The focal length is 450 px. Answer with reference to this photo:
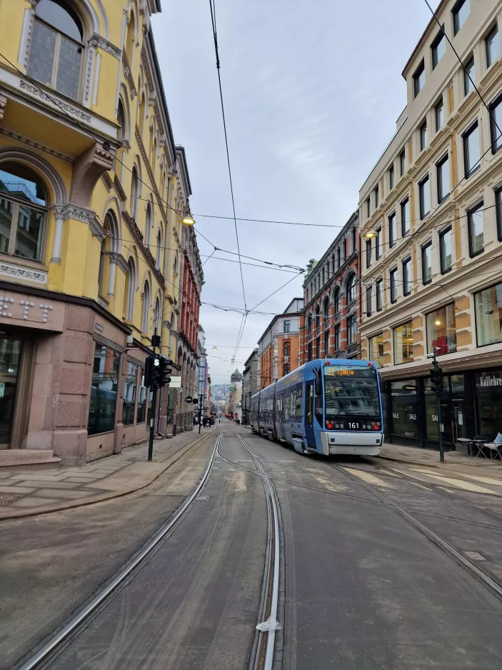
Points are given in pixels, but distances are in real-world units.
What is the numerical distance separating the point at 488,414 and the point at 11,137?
18174mm

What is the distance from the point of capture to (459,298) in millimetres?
19094

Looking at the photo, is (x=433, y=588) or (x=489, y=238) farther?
(x=489, y=238)

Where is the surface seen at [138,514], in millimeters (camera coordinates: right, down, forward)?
(-1835, 2940, 7324)

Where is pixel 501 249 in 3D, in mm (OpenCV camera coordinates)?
(9139, -3111, 16312)

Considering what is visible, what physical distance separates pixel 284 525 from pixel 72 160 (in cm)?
1103

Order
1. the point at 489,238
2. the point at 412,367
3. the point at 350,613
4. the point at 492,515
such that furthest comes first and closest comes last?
the point at 412,367 > the point at 489,238 > the point at 492,515 > the point at 350,613

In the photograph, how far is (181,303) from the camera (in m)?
36.9

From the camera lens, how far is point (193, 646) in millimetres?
3311

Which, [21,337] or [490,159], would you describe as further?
[490,159]

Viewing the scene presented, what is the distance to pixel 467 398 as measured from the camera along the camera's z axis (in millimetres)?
18234

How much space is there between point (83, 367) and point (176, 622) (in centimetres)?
936

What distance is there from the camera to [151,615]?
3.81 meters

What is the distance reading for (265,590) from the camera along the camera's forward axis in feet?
14.3

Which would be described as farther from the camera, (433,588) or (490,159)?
(490,159)

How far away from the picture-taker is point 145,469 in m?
12.1

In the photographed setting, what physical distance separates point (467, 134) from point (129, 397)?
18237mm

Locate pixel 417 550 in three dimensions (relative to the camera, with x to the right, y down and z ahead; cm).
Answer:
(209, 271, 562)

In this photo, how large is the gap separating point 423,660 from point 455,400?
17865 mm

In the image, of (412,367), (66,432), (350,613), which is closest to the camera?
(350,613)

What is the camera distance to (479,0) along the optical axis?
18.4 m

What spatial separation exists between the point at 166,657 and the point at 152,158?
73.7ft

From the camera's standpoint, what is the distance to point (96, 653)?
321 centimetres
